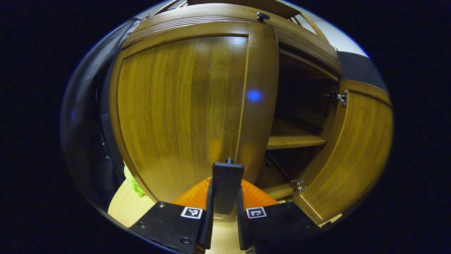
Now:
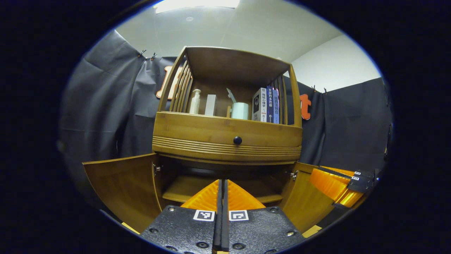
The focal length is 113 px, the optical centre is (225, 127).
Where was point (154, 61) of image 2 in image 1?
out of view
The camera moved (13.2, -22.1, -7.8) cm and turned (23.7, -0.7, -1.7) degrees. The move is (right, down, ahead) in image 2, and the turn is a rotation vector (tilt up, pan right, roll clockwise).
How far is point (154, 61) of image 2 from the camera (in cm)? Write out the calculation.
In image 1: out of view, so can't triangulate
Depth by eye: about 68.6 cm
